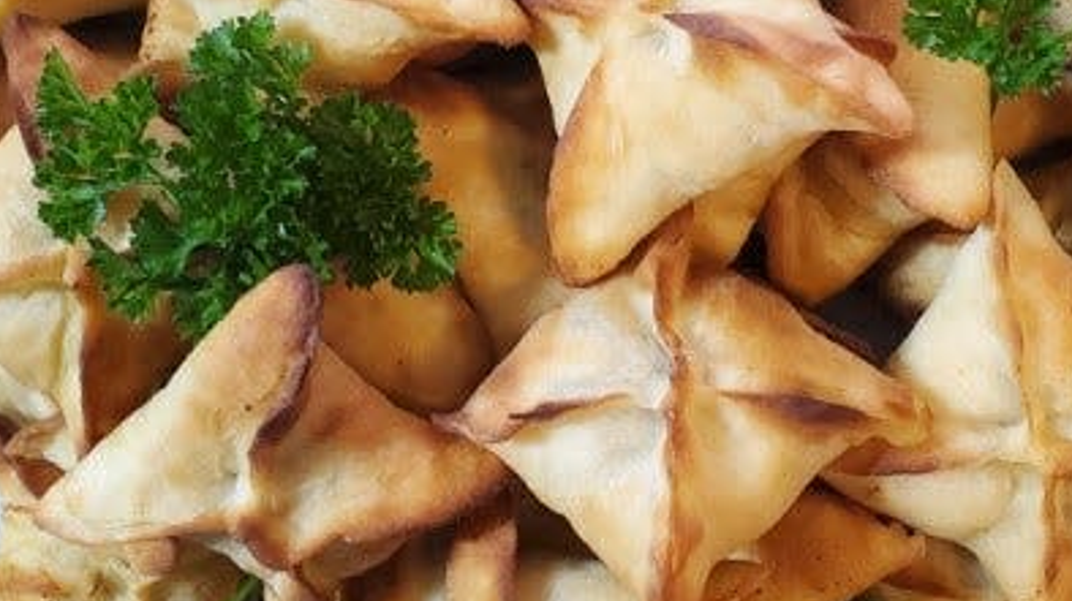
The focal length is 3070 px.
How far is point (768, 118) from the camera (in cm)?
67.1
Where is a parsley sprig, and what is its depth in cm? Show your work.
Pixel: (238, 180)
Opposite edges: (36, 164), (450, 213)
Apparent size = √((450 − 36)² + (213 − 164)²) = 417 px
True size ≈ 9.2 cm
Distance = focal length × true size ÷ apparent size = 3070 × 9.2 ÷ 417 = 67.7 cm
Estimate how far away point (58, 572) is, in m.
0.73
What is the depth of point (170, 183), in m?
0.68
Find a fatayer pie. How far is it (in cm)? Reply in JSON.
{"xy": [1037, 417], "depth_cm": 68.8}
